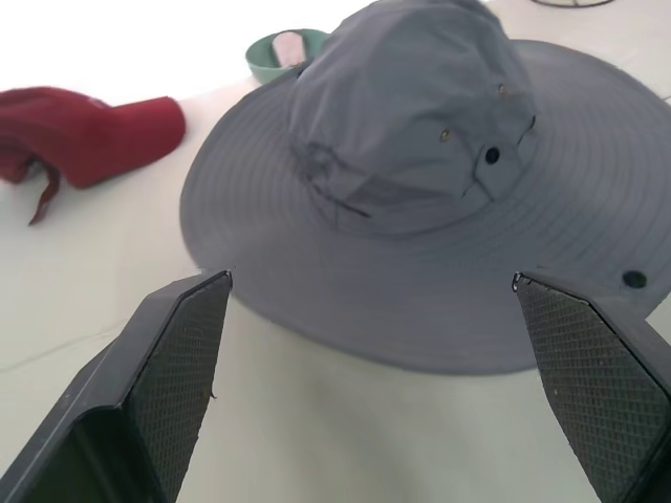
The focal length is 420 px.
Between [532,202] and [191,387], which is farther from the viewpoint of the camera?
[532,202]

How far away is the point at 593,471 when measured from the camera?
7.3cm

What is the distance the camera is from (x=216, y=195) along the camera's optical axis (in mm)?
245

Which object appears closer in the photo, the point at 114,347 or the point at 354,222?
the point at 114,347

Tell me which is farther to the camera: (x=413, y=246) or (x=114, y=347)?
(x=413, y=246)

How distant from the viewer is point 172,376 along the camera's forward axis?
0.07 metres

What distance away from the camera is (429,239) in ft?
0.66

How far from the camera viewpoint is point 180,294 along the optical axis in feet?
0.25

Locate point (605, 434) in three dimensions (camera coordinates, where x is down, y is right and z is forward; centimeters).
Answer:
(3.1, 4.7, 7.0)

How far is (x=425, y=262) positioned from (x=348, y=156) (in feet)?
0.20

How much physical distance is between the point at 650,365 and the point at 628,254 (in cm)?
13.5

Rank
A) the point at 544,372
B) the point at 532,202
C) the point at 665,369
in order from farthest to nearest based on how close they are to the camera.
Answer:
the point at 532,202 > the point at 544,372 > the point at 665,369

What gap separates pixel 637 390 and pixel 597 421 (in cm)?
1.4

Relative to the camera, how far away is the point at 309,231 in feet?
0.72

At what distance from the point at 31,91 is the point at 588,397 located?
1.701ft

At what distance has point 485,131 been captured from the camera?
0.19 metres

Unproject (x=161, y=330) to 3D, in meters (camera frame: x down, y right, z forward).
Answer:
(0.012, -0.028, 0.067)

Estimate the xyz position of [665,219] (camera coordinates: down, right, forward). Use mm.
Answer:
(-15, 144, 177)

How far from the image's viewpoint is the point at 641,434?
0.203 ft

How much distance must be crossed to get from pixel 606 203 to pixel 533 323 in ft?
0.43

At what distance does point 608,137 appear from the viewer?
0.21 m

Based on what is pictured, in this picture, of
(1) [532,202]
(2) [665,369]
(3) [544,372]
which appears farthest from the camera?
(1) [532,202]

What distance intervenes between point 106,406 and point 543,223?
0.19 m
